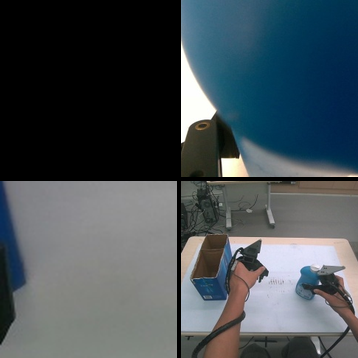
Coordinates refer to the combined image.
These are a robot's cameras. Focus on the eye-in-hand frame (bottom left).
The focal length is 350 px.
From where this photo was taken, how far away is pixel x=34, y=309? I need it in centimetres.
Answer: I'd say 25.5 centimetres.
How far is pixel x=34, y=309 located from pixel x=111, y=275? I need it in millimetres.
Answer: 61 millimetres or so.
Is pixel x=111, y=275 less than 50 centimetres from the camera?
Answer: Yep
